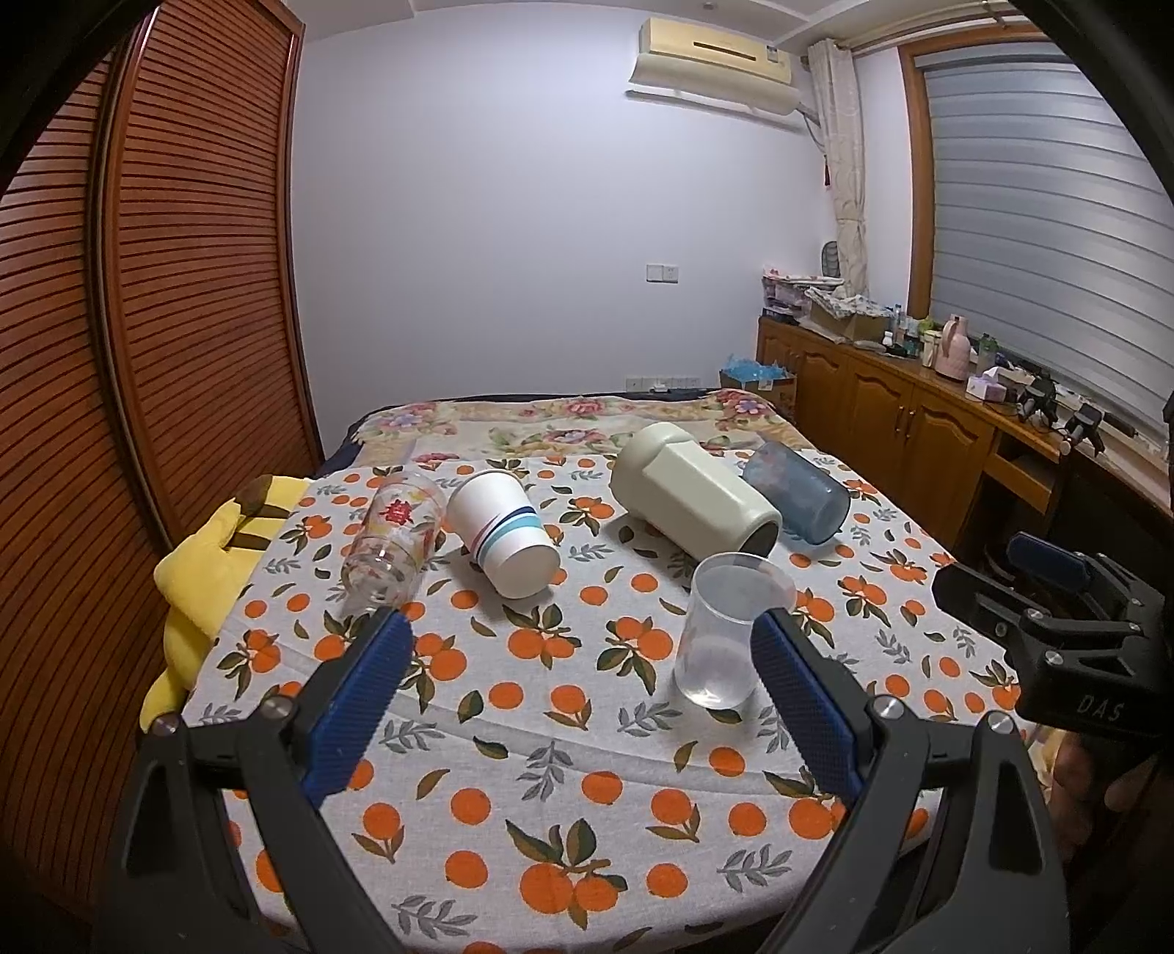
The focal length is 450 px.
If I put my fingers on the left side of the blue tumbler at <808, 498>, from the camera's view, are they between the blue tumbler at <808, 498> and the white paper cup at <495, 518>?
yes

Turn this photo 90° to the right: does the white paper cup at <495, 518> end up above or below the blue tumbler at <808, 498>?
above

